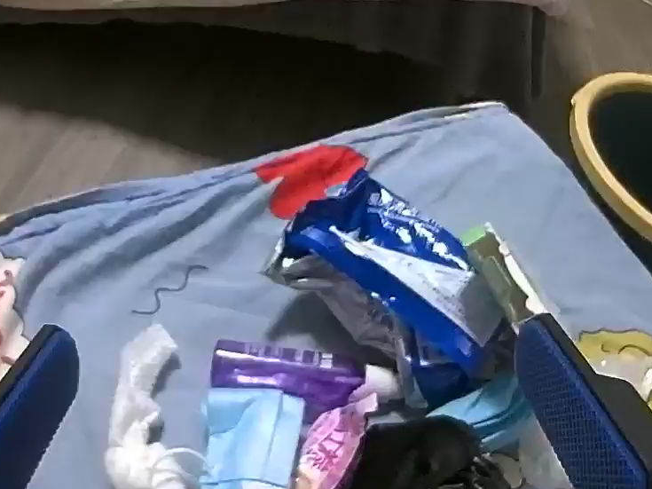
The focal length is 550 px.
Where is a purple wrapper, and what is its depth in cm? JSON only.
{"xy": [282, 370], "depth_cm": 29.7}
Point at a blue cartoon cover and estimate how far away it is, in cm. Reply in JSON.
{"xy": [87, 264], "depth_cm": 36.0}
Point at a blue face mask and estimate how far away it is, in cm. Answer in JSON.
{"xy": [251, 437], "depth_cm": 25.3}
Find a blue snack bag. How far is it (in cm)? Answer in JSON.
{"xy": [388, 264], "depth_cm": 30.1}
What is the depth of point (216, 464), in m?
0.25
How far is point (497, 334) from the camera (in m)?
0.29
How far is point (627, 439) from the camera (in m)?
0.07
